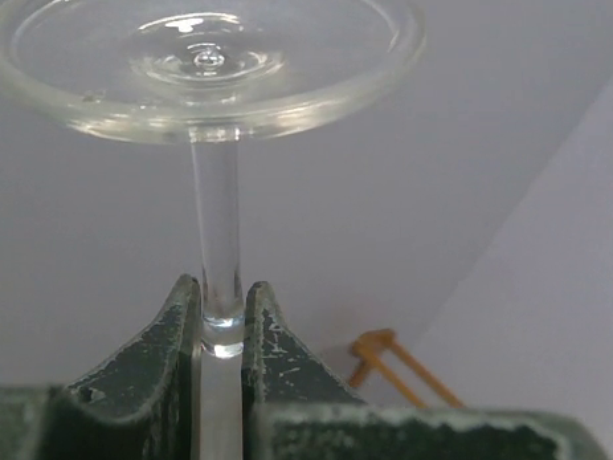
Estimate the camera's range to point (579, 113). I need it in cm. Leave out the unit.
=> 90.2
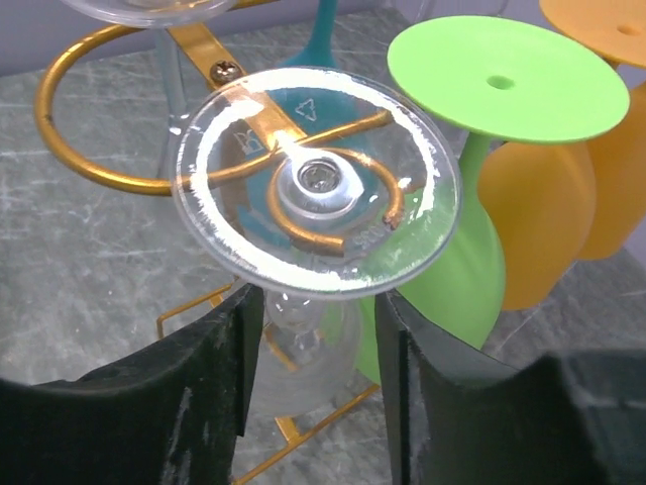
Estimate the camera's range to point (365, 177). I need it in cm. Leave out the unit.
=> 10.9
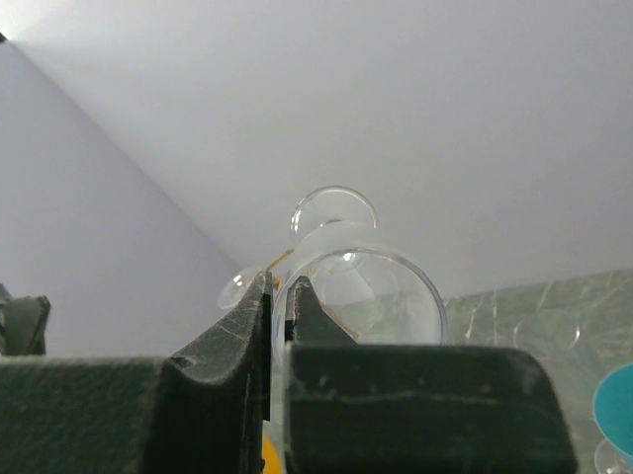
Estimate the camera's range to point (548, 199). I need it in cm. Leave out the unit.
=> 59.9
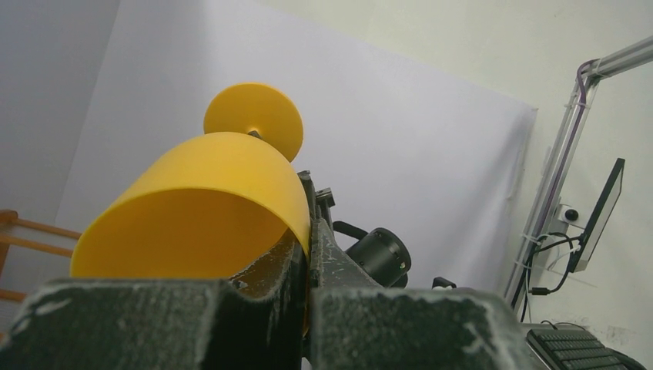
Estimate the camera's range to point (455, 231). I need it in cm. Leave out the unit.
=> 81.5
